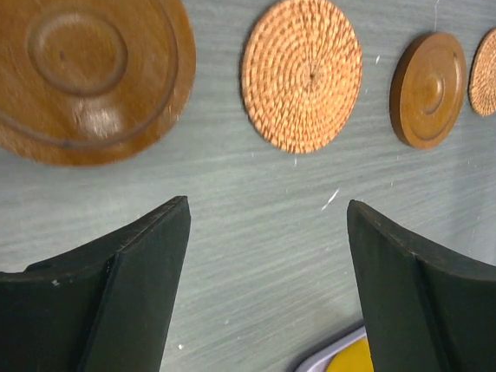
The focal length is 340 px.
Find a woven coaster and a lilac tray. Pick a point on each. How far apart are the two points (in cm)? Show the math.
Woven coaster: at (302, 68), depth: about 23.2 cm
Lilac tray: at (323, 356), depth: about 31.8 cm
Gap across the image: about 24.8 cm
Depth gap = 31.8 - 23.2 = 8.6 cm
Straight-line distance = sqrt(gap across the image^2 + depth gap^2) = sqrt(24.8^2 + 8.6^2) = 26.2 cm
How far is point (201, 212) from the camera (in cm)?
22.1
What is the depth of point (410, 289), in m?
0.083
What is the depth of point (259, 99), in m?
0.219
